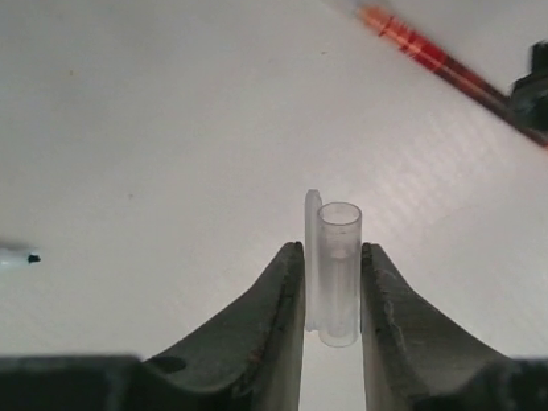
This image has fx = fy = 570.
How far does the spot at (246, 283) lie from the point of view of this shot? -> about 0.245 metres
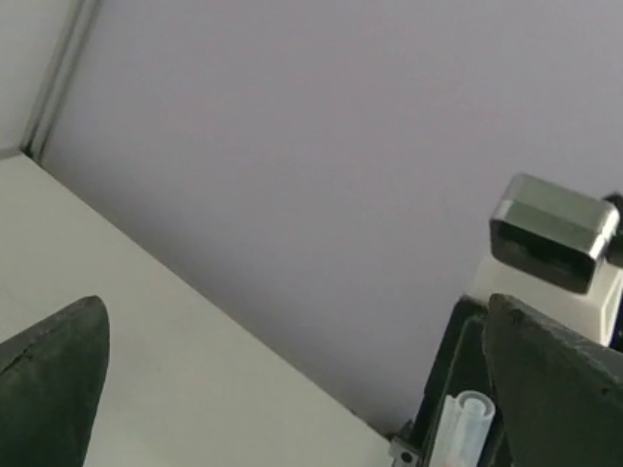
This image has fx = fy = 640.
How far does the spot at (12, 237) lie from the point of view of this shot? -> about 0.815 metres
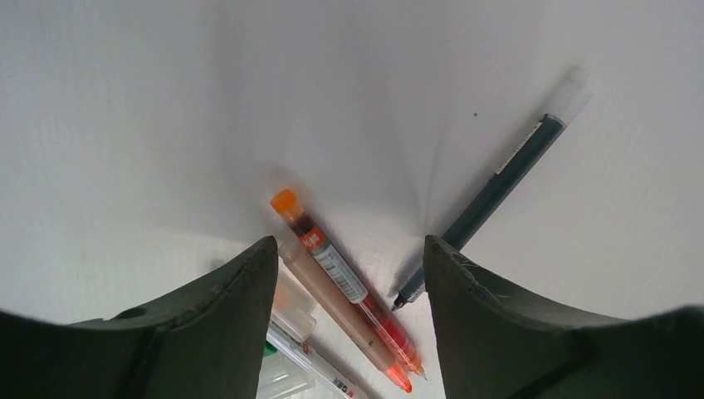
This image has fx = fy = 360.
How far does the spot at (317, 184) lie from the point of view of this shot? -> about 0.142 metres
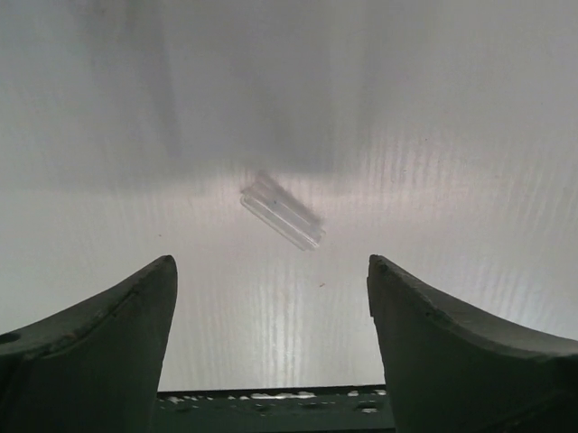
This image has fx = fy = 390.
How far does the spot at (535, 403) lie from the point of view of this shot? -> about 0.057 metres
